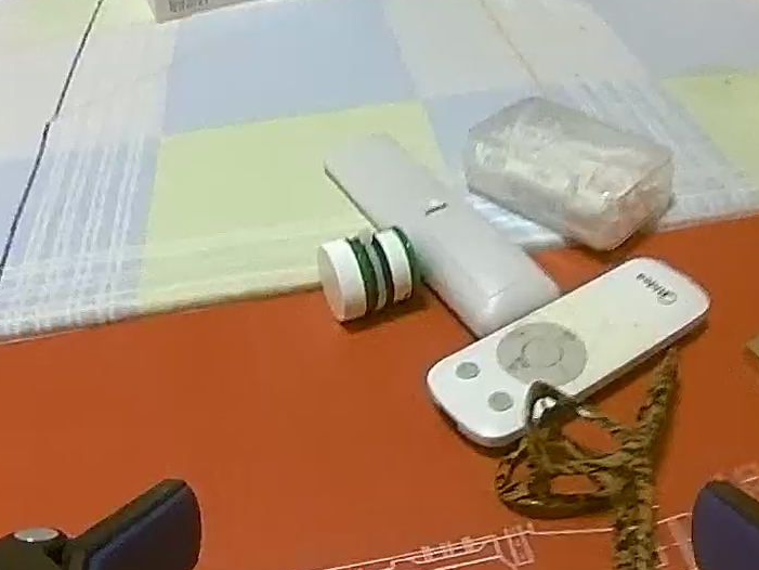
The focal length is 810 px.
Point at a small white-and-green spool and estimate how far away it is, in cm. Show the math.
Pixel: (367, 274)
Edges: (322, 291), (413, 256)
Apparent size = √((413 - 322)² + (291 - 256)²) = 97 px
Real size ≈ 3.7 cm
Distance from the camera = focal length × real size / apparent size = 810 × 3.7 / 97 = 30.9 cm
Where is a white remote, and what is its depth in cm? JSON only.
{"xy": [567, 348], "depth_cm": 28.4}
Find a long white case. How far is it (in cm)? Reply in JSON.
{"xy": [443, 234], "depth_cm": 32.9}
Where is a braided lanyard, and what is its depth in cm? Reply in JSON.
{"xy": [605, 473], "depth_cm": 24.5}
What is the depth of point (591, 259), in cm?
34.5
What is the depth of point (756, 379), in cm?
29.0
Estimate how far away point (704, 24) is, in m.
0.531
